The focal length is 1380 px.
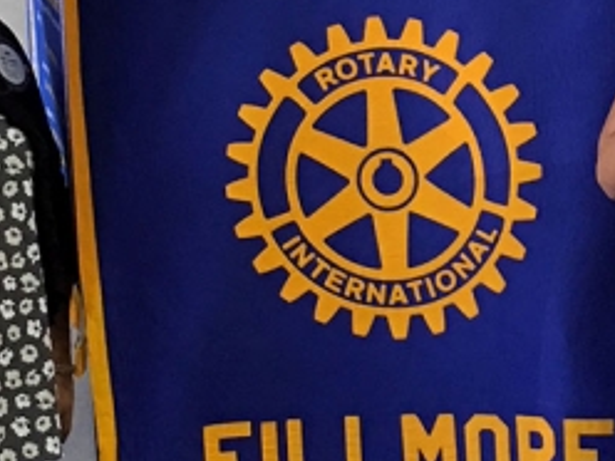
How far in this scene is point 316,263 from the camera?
1.89 metres

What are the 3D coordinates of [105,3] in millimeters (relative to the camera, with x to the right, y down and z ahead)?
(-272, -307, 1888)

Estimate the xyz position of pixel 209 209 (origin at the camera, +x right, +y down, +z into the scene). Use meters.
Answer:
(-0.13, -0.03, 1.90)

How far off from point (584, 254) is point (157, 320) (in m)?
0.59

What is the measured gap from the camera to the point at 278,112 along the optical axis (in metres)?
1.86

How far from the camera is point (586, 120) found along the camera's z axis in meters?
1.79

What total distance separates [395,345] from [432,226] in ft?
0.57

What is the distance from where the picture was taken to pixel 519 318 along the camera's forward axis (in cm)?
185

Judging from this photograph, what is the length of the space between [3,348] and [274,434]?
0.39m

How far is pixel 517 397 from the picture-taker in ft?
6.12

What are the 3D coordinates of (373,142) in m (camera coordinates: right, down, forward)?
(0.09, -0.12, 1.85)

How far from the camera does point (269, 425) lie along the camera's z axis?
194 centimetres

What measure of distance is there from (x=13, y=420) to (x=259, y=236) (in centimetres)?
39

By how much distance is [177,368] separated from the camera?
76.6 inches

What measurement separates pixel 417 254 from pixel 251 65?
338 millimetres

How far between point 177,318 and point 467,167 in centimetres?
45

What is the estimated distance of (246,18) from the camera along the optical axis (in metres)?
1.85

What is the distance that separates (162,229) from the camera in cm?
192
